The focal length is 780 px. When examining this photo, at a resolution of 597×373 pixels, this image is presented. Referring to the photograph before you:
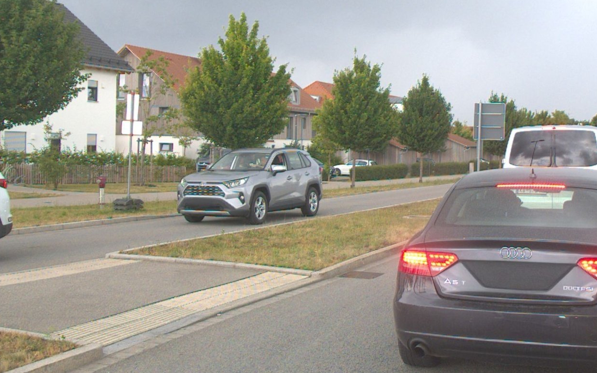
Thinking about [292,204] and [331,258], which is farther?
[292,204]

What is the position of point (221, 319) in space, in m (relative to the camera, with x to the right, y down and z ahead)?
(-0.72, 1.20, 7.50)

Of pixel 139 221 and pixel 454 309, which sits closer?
pixel 454 309

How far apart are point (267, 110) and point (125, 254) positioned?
19492 millimetres

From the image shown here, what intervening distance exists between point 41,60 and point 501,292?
58.1ft

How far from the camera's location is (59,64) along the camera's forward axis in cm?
2046

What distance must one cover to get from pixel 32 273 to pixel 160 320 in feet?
11.2

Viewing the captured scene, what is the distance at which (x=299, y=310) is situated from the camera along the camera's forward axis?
311 inches

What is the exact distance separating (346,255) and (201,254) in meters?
2.08

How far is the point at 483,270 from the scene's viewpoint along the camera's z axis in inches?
181

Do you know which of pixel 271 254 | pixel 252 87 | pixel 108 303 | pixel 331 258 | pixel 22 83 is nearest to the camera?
pixel 108 303

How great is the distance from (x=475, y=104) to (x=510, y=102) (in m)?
12.3

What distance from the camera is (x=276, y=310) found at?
7.82m

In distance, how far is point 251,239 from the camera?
13.3 m

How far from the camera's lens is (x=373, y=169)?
59.1m

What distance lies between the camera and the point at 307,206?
63.6 ft

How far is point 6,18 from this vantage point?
1994 centimetres

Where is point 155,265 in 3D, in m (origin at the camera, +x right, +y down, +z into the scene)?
(-1.92, 1.01, 10.68)

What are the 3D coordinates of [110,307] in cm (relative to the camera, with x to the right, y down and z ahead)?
(-186, 114, 789)

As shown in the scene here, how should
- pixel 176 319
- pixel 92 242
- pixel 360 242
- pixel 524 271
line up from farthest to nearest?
pixel 92 242, pixel 360 242, pixel 176 319, pixel 524 271

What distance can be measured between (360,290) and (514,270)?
458cm

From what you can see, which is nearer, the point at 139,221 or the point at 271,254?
the point at 271,254

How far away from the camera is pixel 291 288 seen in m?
9.03
